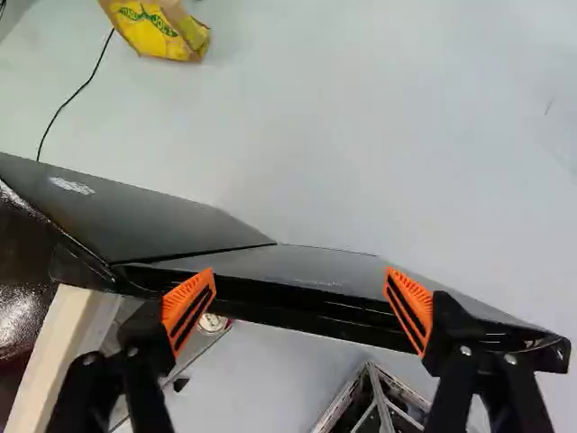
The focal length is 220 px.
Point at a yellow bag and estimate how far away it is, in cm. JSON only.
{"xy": [157, 27], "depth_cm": 104.4}
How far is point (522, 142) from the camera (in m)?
0.903
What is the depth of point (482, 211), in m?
0.910
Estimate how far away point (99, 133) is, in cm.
125.6
